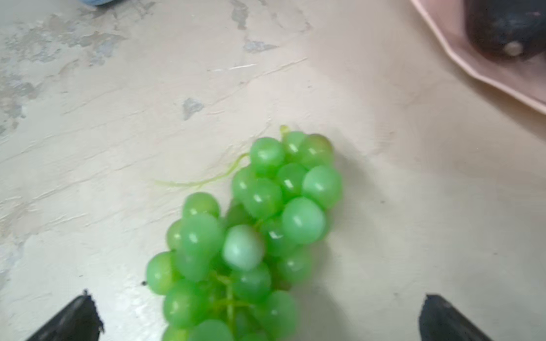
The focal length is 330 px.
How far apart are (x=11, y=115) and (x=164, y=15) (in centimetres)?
14.9

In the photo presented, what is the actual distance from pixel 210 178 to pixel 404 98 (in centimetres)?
14.0

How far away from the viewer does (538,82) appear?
0.20 meters

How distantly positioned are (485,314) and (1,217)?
0.987 ft

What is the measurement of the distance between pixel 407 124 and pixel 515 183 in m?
0.07

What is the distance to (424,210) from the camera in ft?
0.65

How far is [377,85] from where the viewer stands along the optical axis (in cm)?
23.1

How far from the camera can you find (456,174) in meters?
0.20

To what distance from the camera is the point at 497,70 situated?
19.1cm

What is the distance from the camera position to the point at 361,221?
0.655 feet

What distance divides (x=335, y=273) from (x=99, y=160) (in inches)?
6.93

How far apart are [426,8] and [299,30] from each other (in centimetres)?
10.8

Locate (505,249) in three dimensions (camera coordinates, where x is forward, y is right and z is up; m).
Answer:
(0.186, 0.122, -0.037)

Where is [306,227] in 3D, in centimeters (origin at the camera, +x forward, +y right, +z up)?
(14.4, 1.4, -2.2)

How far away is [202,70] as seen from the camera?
25.5 cm

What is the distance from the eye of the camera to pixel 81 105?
0.26 meters

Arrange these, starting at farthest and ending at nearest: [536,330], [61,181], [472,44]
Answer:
[61,181] > [472,44] > [536,330]

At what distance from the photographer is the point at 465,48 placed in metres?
0.19

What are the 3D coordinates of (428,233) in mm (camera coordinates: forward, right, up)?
(193, 85, -31)

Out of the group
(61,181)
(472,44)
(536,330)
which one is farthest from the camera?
(61,181)

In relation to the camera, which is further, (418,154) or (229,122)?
(229,122)

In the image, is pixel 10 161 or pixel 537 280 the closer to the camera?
pixel 537 280

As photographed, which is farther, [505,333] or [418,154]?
[418,154]
